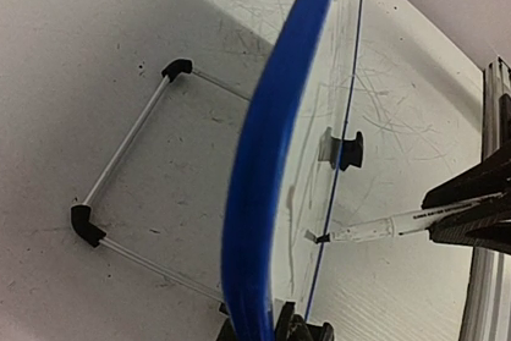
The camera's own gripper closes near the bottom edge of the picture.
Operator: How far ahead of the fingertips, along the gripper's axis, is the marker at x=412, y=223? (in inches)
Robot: 3.0 inches more.
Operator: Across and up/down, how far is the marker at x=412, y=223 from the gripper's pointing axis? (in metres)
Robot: You'd move 0.065 metres to the right and 0.031 metres down.
